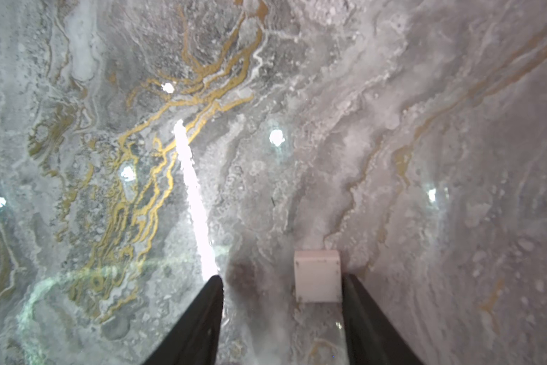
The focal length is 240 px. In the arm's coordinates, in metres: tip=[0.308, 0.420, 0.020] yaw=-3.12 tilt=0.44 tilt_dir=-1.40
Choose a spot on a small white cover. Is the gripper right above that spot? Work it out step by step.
Small white cover: pixel (316, 276)
Spot straight below the gripper: (282, 282)
Gap right in the image ≈ 0.014 m
Gap up in the image ≈ 0.004 m
Image right, in the arm's axes = (cos(yaw), sin(yaw)) = (cos(-3.12), sin(-3.12)) = (-1.000, -0.022)
Image up, in the arm's axes = (-sin(yaw), cos(yaw)) = (0.022, -1.000)
Move = gap right · image right + gap up · image up = 0.014 · (-1.000, -0.022) + 0.004 · (0.022, -1.000) = (-0.014, -0.004) m
Target = tip + move = (0.308, 0.420) + (-0.014, -0.004) = (0.294, 0.416) m
Distance to move = √((-0.014)² + (-0.004)²) = 0.015 m
Lined up (within 0.02 m)? 0.015 < 0.02, so yes
